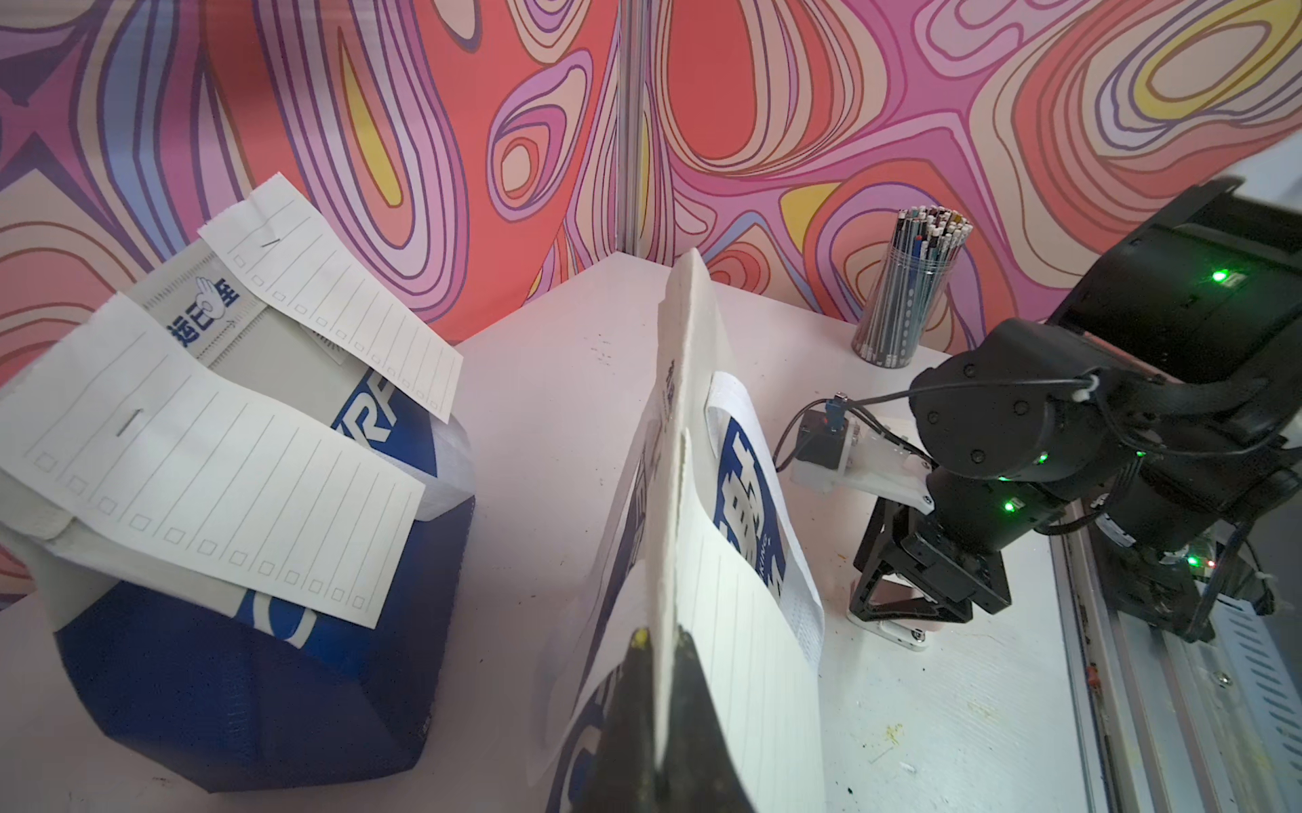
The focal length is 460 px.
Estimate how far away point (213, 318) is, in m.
0.193
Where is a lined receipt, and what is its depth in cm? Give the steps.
Position in the image: (196, 469)
Edges: (159, 558), (262, 395)
Span in pixels = sqrt((262 - 159)^2 + (558 - 395)^2) = 193 px
Real span ≈ 6.8 cm
Depth = focal length * real span / span in pixels = 460 * 6.8 / 193 = 16.2 cm
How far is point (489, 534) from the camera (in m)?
0.409
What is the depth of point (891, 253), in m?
0.592
